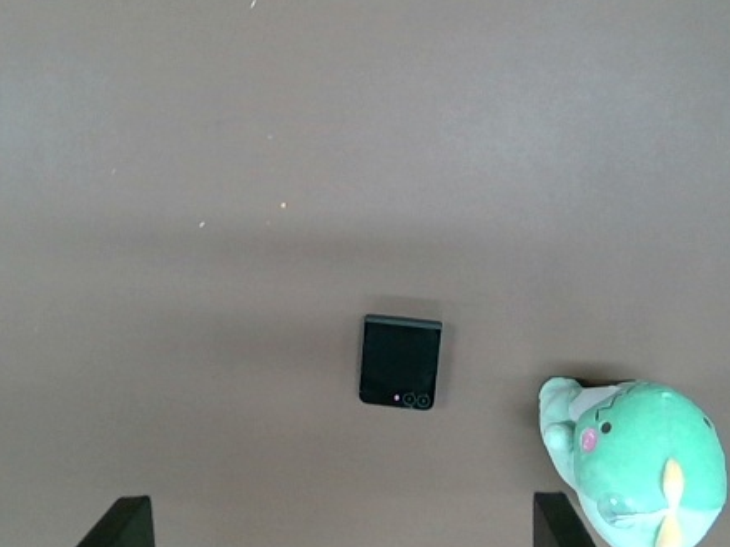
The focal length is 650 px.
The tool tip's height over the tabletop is 43 centimeters.
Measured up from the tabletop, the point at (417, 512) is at 0 centimeters.
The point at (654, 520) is 18 centimeters above the tabletop.
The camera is 59 centimeters above the tabletop.
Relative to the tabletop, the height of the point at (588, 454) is 15 centimeters.
